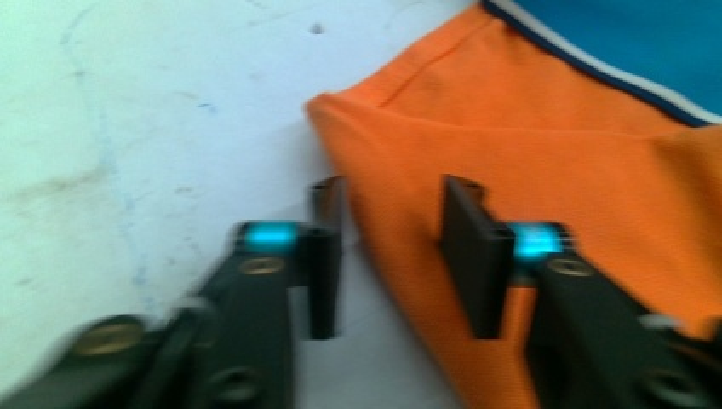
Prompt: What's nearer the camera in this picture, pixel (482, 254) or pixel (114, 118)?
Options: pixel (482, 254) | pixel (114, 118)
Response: pixel (482, 254)

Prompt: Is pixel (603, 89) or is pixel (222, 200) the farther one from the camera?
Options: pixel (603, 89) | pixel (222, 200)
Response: pixel (603, 89)

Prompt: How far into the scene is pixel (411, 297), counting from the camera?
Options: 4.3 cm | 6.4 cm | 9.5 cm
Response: 9.5 cm

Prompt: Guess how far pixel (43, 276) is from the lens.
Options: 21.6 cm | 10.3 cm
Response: 10.3 cm

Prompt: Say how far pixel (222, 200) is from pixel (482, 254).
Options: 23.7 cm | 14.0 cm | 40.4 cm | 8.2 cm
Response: 8.2 cm

